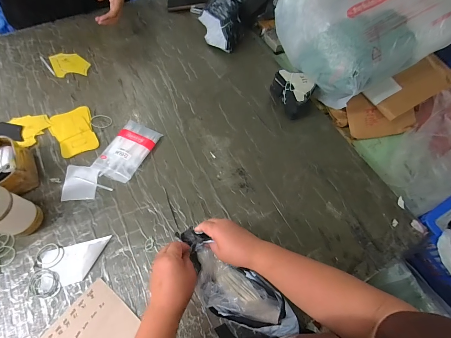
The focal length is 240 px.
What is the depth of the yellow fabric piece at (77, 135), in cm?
70.2
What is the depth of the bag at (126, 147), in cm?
67.7
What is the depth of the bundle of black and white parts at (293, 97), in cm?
73.9
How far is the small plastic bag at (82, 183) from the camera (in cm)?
64.1
